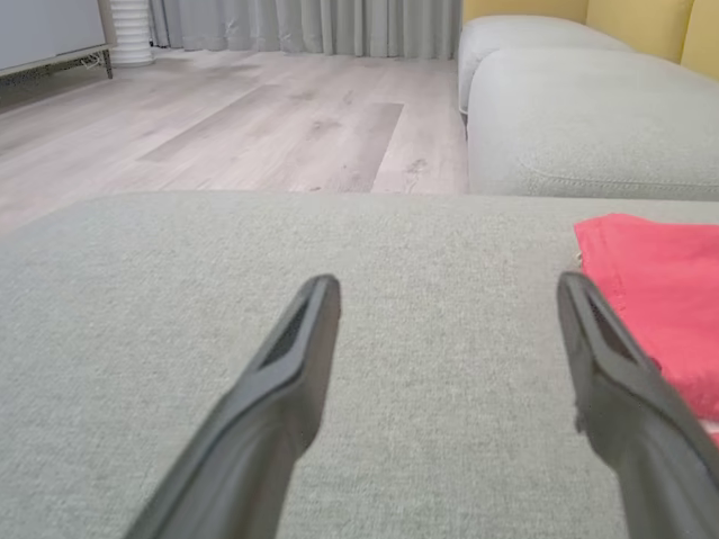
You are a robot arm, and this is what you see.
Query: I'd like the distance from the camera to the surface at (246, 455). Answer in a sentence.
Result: The z-distance from the camera to the surface at (246, 455) is 7.2 centimeters.
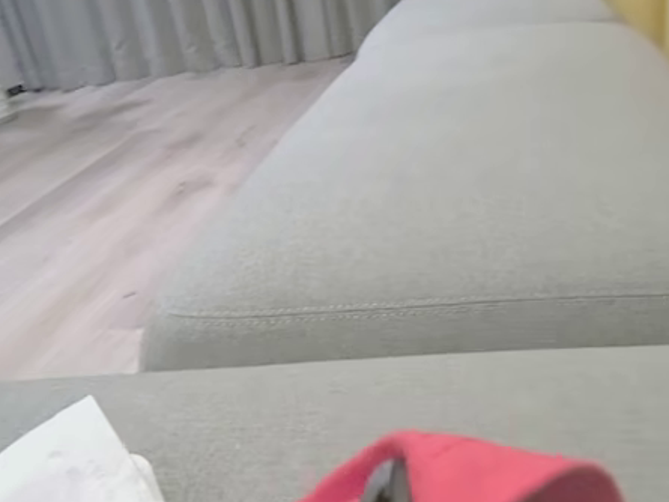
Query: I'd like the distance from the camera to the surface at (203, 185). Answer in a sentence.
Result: The z-distance from the camera to the surface at (203, 185) is 211.2 centimeters.
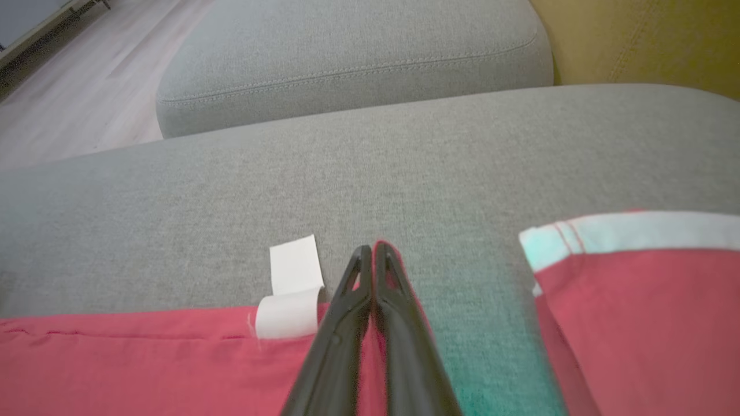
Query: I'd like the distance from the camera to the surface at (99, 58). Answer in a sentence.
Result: The z-distance from the camera to the surface at (99, 58) is 145.7 centimeters.
